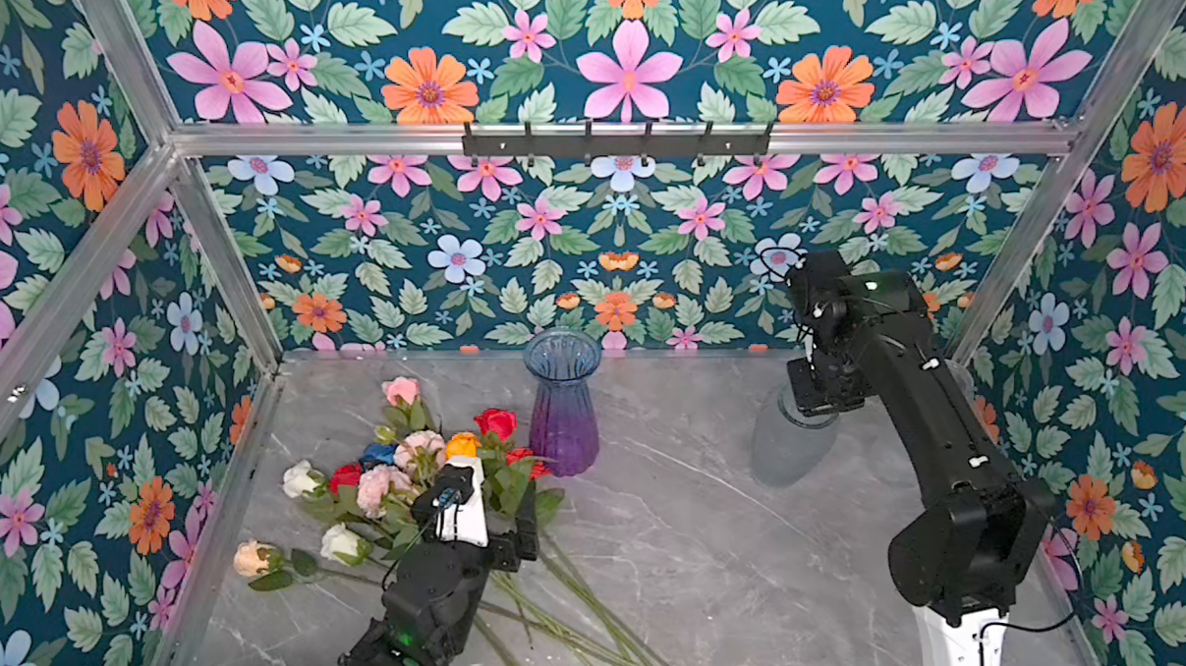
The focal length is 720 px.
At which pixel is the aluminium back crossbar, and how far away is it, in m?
(625, 142), 0.932 m
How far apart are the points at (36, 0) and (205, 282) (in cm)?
40.4
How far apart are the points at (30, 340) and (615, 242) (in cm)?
73.3
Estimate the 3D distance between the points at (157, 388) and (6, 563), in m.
0.31
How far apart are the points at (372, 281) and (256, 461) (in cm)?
33.2
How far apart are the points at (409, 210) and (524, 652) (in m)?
0.64
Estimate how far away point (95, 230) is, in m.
0.81
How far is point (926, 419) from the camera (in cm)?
60.9
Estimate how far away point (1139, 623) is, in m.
0.87
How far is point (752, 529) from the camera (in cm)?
102.2
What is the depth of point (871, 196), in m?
1.03
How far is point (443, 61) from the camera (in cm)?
87.6
